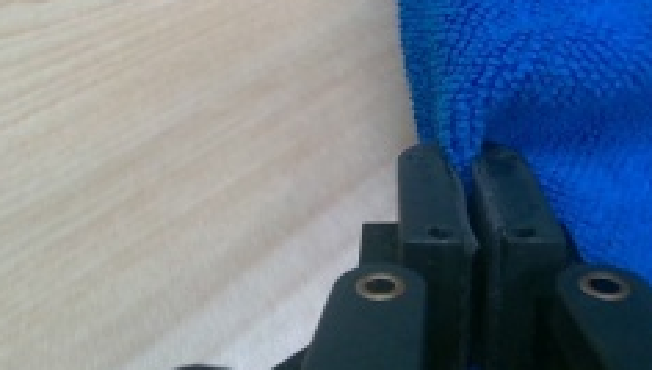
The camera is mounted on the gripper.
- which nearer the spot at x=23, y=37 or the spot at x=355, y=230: spot at x=355, y=230
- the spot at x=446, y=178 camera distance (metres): 0.094
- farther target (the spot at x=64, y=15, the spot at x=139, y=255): spot at x=64, y=15
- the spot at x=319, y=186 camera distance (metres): 0.135
